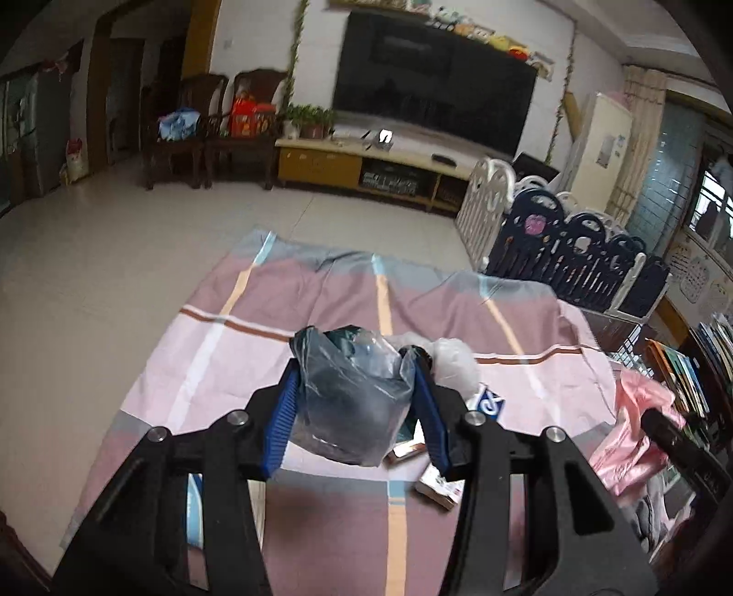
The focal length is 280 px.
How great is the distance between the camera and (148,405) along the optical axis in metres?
0.201

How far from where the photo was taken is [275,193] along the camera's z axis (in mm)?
1971

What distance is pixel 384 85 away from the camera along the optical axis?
1.819 metres

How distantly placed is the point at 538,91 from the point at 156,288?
10.389 feet

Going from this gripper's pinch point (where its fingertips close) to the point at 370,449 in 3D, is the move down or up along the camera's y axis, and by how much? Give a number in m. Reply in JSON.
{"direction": "down", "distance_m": 0.022}

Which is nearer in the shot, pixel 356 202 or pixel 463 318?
pixel 463 318

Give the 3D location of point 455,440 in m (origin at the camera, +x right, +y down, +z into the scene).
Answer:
(0.026, 0.038, 0.064)

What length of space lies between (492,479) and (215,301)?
1.167ft

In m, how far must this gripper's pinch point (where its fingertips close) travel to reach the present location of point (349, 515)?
0.146

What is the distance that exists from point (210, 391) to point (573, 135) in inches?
127.47

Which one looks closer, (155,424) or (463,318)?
(155,424)

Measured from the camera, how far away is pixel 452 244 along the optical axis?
70.00 inches

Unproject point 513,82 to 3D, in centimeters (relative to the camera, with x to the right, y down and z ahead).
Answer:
(135.5, -182.1, 160.6)

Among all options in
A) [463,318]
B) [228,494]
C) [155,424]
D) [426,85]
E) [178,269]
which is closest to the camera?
[228,494]

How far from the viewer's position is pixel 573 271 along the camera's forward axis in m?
1.307

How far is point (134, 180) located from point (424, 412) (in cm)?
320.3

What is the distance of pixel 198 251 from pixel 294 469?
53.63 inches

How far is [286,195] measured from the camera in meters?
1.958

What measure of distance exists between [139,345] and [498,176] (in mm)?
1870

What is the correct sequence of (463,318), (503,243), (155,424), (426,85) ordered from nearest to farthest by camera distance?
1. (155,424)
2. (463,318)
3. (503,243)
4. (426,85)

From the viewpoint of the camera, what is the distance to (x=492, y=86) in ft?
5.502

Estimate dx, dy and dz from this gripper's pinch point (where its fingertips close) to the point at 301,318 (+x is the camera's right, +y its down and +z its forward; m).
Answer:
(-0.065, -0.006, 0.206)

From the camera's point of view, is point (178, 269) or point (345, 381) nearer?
point (345, 381)

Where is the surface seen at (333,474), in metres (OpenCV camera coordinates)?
(-0.018, 0.149, 0.200)

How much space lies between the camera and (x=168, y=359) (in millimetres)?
249

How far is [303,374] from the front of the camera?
0.096 metres

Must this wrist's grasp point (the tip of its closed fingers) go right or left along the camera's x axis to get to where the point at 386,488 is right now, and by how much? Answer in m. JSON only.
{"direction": "right", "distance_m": 0.026}
